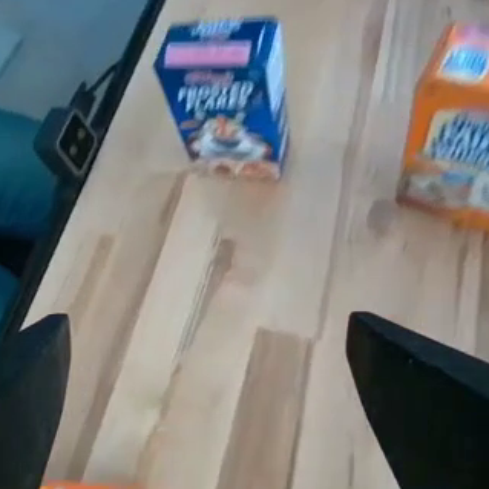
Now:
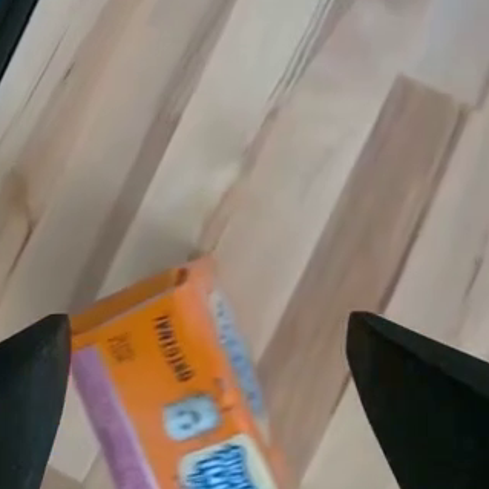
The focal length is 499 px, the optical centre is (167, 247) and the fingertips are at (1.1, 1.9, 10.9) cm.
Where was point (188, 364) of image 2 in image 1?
out of view
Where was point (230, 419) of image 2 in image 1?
out of view
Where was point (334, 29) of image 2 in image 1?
[209, 305]
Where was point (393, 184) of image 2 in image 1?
[270, 408]
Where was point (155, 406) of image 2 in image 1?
out of view
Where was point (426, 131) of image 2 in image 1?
[286, 363]
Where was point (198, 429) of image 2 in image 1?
out of view
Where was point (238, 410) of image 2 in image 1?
out of view
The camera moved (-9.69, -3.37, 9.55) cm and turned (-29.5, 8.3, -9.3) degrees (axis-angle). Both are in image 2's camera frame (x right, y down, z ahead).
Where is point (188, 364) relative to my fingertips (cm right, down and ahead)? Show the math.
In image 1: out of view, so can't triangulate
Depth ≈ 13.6 cm
Right of the camera = (x - centre x) × depth / focal length = (188 - 167) × 13.6 / 499 = 0.6 cm
Down from the camera = (y - centre y) × depth / focal length = (364 - 247) × 13.6 / 499 = 3.2 cm
Offset = (right, down, depth) - fingertips = (0.6, 3.2, 13.6) - (1.1, 1.9, 10.9) = (-0.5, 1.3, 2.7) cm
Between the fingers? no
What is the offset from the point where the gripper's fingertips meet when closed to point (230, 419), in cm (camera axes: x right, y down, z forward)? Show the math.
In image 1: out of view, so can't triangulate
Depth ≈ 13.6 cm
Right of the camera = (x - centre x) × depth / focal length = (230 - 167) × 13.6 / 499 = 1.7 cm
Down from the camera = (y - centre y) × depth / focal length = (419 - 247) × 13.6 / 499 = 4.7 cm
Offset = (right, down, depth) - fingertips = (1.7, 4.7, 13.6) - (1.1, 1.9, 10.9) = (0.6, 2.8, 2.7) cm
Between the fingers? no
